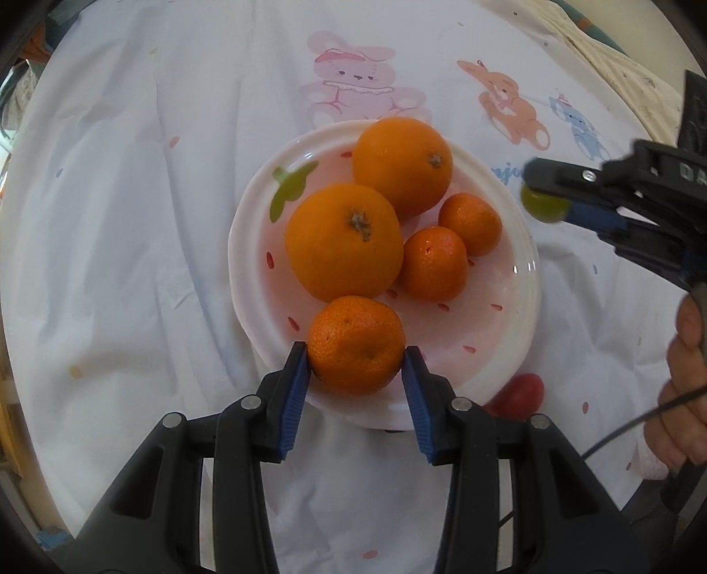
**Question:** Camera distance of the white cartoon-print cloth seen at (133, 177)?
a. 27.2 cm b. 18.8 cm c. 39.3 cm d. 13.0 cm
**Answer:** d. 13.0 cm

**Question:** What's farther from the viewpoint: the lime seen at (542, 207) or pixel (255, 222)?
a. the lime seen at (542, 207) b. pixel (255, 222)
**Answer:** b. pixel (255, 222)

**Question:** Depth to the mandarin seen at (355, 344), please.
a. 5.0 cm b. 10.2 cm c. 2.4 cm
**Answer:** b. 10.2 cm

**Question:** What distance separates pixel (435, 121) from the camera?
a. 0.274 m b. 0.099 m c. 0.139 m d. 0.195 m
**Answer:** d. 0.195 m

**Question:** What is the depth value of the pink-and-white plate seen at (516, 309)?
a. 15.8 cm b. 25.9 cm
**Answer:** a. 15.8 cm

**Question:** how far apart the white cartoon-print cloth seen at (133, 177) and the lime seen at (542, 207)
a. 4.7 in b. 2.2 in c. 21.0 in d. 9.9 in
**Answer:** d. 9.9 in

